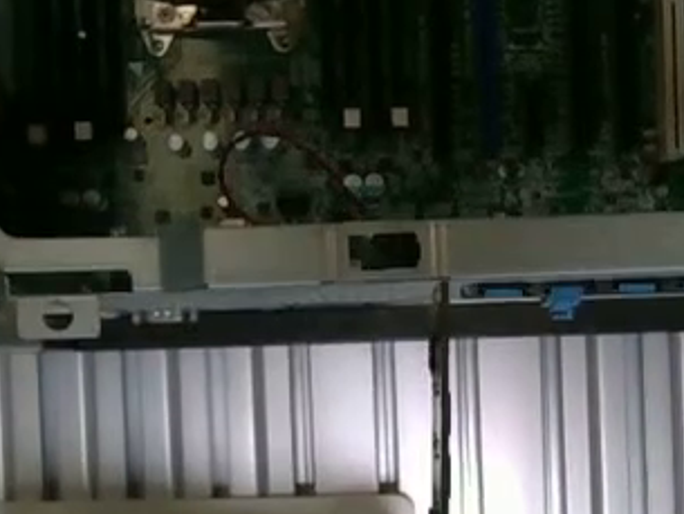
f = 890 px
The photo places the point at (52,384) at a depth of 412mm.
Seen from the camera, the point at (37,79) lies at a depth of 411mm.
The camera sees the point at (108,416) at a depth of 410mm.
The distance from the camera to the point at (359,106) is 404mm.
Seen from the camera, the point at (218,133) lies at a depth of 407mm.
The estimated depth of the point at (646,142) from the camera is 397mm.
